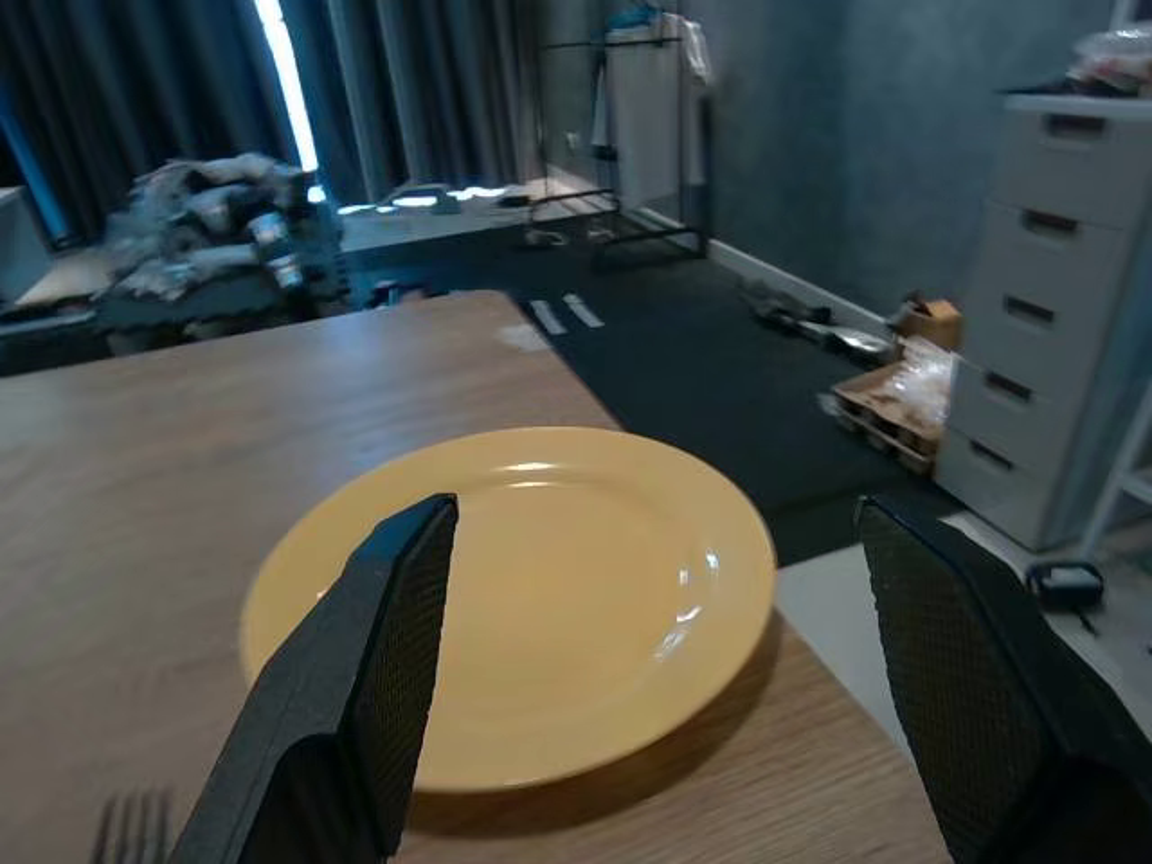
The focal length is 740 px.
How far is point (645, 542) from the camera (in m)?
0.311
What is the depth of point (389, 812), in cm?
7.6
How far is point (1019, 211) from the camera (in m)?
1.196
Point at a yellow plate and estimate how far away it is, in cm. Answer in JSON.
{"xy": [614, 576], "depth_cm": 29.7}
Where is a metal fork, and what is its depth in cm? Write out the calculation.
Position in the image: (137, 814)
Opposite edges: (99, 827), (166, 827)
Span in the image = 166 - 99 = 67 px
Actual span: about 2.2 cm
Depth = focal length * actual span / span in the image = 740 * 2.2 / 67 = 24.3 cm
